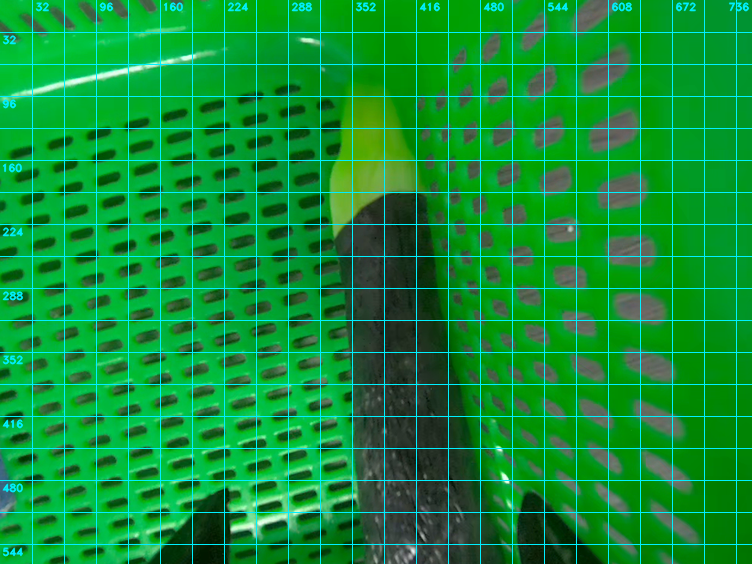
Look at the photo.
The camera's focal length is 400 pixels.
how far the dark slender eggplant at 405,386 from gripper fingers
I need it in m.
0.028
